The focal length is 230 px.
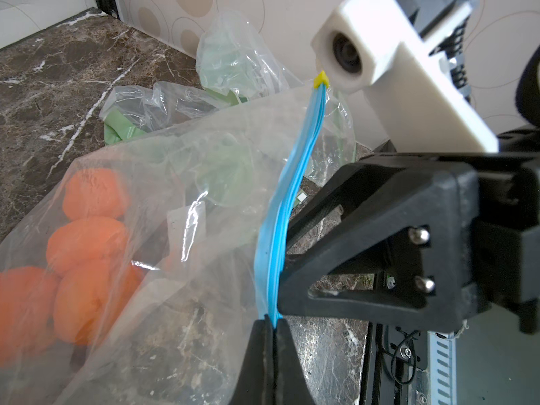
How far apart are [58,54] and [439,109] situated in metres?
0.586

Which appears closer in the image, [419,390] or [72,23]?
[419,390]

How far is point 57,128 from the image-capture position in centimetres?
34.0

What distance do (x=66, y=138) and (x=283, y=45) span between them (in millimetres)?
419

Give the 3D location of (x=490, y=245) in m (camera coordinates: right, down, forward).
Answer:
(0.084, 0.015, 0.086)

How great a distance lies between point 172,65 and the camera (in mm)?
462

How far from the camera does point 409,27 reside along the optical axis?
0.285 ft

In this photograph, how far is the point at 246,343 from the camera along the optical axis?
0.909 ft

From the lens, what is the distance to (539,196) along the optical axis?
74 millimetres

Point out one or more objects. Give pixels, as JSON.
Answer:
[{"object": "blue zip strip", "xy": [285, 196]}, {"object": "clear zip-top bag", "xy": [194, 210]}]

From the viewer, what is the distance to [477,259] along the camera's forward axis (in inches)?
3.65

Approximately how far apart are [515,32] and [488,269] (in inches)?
18.21

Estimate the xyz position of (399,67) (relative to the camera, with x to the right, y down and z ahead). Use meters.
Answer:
(0.055, -0.053, 0.095)

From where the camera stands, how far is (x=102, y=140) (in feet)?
1.143

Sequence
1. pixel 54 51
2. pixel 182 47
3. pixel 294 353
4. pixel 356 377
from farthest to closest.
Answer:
pixel 182 47 > pixel 54 51 > pixel 356 377 > pixel 294 353

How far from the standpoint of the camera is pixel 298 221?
13.0cm

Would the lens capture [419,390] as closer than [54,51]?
Yes

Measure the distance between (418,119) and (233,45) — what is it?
29.2 centimetres
